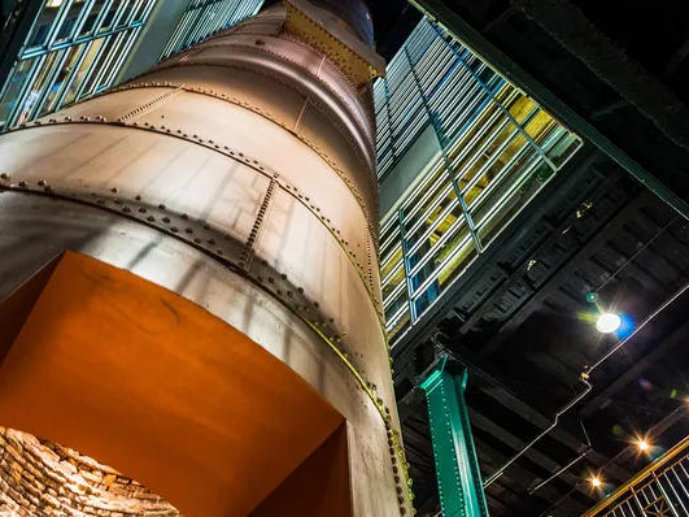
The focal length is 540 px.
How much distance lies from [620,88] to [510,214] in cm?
528

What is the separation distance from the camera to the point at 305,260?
10.5ft

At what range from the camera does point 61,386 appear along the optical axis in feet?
7.56

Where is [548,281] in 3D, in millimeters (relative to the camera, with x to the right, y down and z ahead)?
(3345, 373, 8947)

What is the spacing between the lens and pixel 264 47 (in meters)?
7.60

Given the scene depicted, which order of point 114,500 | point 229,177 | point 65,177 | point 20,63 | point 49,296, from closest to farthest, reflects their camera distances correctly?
point 49,296 → point 65,177 → point 229,177 → point 114,500 → point 20,63

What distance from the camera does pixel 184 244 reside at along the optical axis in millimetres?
2567

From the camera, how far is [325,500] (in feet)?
7.44

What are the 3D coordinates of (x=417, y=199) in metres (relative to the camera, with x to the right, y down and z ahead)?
(1.96, -1.60, 14.63)

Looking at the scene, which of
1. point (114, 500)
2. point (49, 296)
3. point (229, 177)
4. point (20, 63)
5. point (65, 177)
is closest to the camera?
point (49, 296)

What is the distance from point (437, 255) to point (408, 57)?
1646 centimetres

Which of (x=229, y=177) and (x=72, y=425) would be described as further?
(x=229, y=177)

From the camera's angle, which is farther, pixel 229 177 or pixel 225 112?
pixel 225 112

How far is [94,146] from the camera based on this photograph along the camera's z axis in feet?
10.2

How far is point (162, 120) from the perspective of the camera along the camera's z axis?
12.3 ft

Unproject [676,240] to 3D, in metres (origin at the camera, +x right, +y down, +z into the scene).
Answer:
(5.22, -0.28, 8.62)

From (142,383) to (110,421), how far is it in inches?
9.1

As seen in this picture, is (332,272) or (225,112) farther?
(225,112)

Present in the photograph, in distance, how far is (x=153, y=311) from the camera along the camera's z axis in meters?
2.24

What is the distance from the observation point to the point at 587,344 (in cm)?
1000

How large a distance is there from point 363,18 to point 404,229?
27.7ft

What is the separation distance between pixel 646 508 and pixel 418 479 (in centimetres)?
416

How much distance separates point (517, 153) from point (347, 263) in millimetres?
7856
